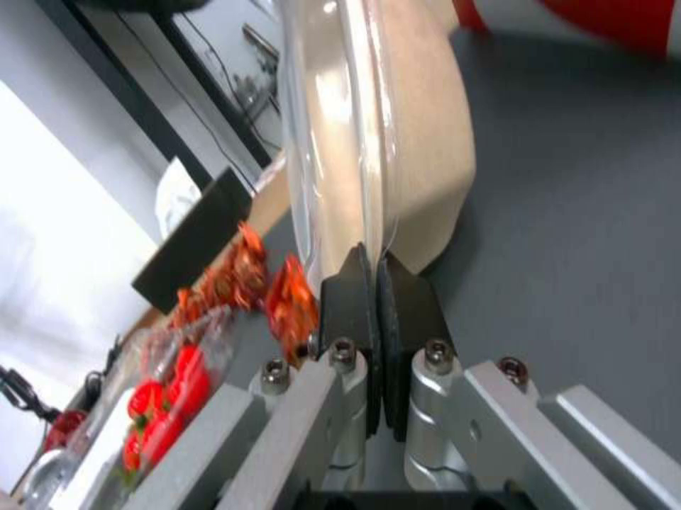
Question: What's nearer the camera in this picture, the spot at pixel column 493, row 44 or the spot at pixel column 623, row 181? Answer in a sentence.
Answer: In the depth comparison of the spot at pixel column 493, row 44 and the spot at pixel column 623, row 181, the closer one is the spot at pixel column 623, row 181.

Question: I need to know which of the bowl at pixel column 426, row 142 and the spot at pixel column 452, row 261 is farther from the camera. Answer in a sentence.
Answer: Between the bowl at pixel column 426, row 142 and the spot at pixel column 452, row 261, the object deeper in the scene is the spot at pixel column 452, row 261.

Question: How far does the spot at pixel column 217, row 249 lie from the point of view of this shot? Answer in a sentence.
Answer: The distance between the camera and the spot at pixel column 217, row 249 comes out to 64.8 cm.

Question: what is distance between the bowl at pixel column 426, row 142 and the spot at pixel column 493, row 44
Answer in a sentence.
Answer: The bowl at pixel column 426, row 142 and the spot at pixel column 493, row 44 sit about 20.2 cm from each other.

